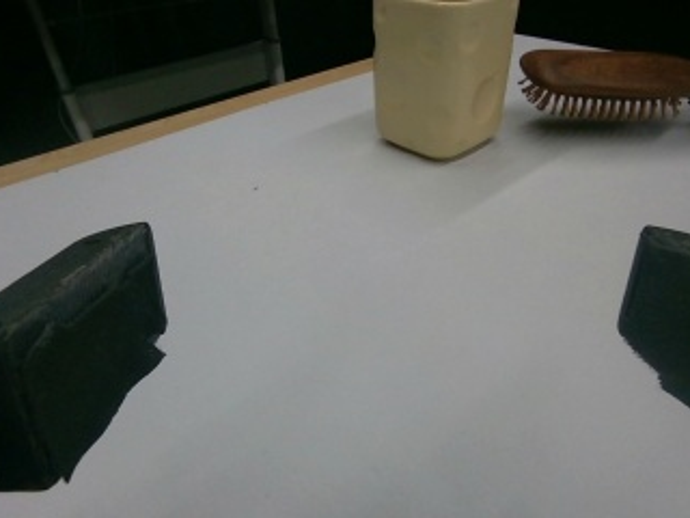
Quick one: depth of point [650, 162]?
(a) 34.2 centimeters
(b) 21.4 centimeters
a
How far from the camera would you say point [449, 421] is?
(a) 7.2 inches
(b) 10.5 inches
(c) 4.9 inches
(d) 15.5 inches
a
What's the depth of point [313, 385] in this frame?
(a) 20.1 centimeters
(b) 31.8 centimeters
a
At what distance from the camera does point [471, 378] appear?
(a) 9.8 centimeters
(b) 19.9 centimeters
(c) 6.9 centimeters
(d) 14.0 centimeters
b
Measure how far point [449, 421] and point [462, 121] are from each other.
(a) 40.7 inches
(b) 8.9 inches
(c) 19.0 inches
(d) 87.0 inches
b
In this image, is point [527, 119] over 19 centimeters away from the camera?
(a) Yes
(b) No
a
